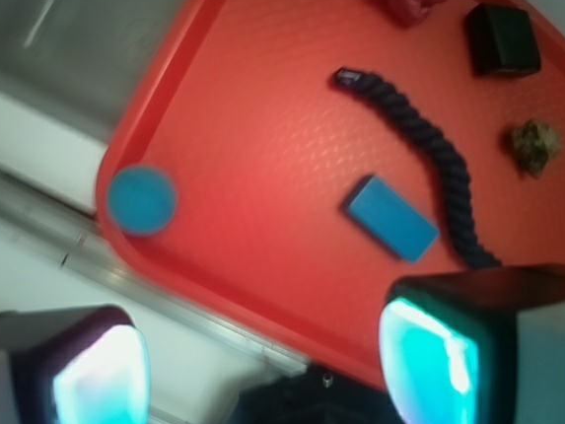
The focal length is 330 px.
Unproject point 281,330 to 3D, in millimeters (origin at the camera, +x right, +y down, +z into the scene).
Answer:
(-1, 81, 221)

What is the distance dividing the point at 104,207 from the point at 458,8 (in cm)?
28.9

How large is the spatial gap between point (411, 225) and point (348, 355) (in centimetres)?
10.0

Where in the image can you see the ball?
(142, 198)

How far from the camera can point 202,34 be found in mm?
213

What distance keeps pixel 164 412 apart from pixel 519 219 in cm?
30.7

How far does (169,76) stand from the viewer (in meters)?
0.21

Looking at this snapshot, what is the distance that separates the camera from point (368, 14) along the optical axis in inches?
8.95

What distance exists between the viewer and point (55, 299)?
21.3 centimetres

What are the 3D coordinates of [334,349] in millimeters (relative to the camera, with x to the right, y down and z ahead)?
(36, 95, 224)

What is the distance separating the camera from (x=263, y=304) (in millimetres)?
227

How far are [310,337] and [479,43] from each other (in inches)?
9.62

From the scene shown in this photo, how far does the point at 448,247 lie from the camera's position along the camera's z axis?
23.9 centimetres

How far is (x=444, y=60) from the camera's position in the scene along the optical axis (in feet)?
0.77

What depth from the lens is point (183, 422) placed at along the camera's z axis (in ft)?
0.76
